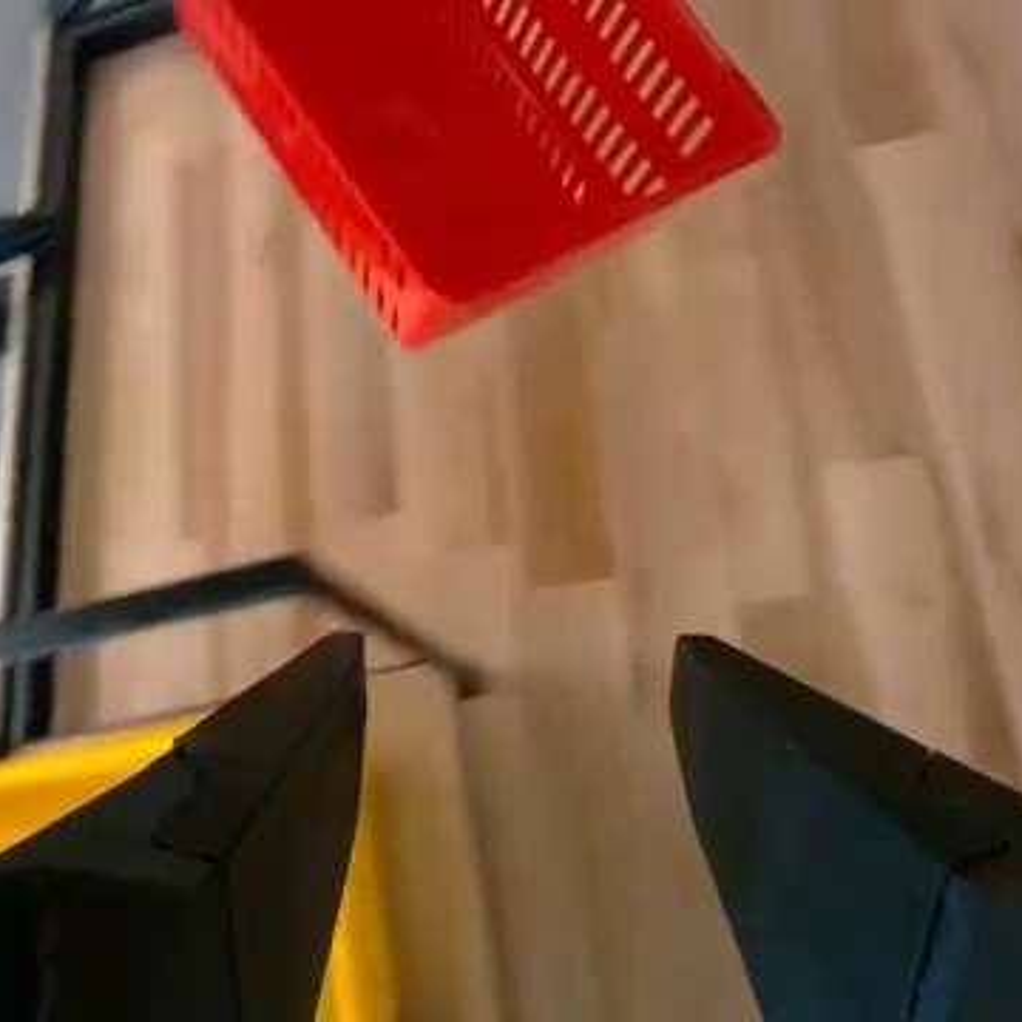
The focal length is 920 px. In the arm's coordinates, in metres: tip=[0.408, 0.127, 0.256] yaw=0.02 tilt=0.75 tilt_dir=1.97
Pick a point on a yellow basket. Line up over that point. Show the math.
Yellow basket: at (32, 801)
Going straight down, the gripper lands at: (707, 790)
Gap right in the picture ≈ -0.220 m
Gap up in the picture ≈ -0.007 m
Picture right, in the arm's axes = (cos(yaw), sin(yaw)) = (cos(0.02), sin(0.02)) = (1.000, 0.020)
Picture up, in the arm's axes = (-sin(yaw), cos(yaw)) = (-0.020, 1.000)
Move = gap right × picture right + gap up × picture up = -0.220 × (1.000, 0.020) + (-0.007) × (-0.020, 1.000) = (-0.220, -0.011) m
Target = tip + move = (0.408, 0.127) + (-0.220, -0.011) = (0.188, 0.116) m
Distance to move = √((-0.220)² + (-0.011)²) = 0.220 m
Lined up before the move (within 0.02 m)? 0.220 ≥ 0.02, so no
